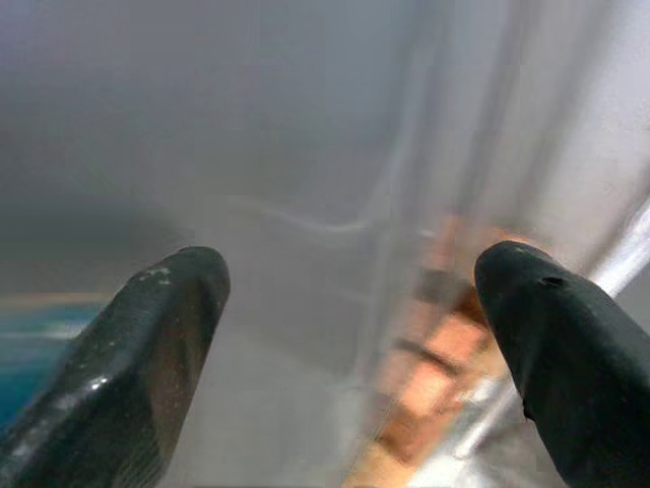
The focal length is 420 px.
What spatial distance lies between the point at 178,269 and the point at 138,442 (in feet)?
0.095

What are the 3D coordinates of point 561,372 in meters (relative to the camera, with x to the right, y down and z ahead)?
(0.040, 0.022, 0.070)

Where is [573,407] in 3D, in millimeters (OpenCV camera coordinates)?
(40, 27, 67)

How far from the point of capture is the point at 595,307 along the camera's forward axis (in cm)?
6.6

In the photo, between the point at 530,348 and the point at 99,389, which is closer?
the point at 99,389

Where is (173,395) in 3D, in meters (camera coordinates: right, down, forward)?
(-0.026, 0.026, 0.070)

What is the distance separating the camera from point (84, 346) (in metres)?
0.059

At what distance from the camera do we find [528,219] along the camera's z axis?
841mm

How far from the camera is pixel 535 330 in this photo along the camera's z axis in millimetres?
77

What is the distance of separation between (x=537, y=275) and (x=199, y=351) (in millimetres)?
68

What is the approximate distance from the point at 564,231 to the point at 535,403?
943 mm

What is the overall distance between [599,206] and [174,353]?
3.263ft

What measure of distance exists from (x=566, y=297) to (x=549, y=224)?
93.7 cm

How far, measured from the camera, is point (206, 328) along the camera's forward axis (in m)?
0.086

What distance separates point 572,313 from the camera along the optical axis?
6.7cm

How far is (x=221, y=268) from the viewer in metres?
0.097

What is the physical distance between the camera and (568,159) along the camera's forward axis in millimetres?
833

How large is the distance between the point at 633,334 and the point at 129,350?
0.242 feet

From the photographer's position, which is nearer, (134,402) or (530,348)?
(134,402)

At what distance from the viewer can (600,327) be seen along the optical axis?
0.206ft

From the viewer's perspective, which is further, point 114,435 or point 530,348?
point 530,348
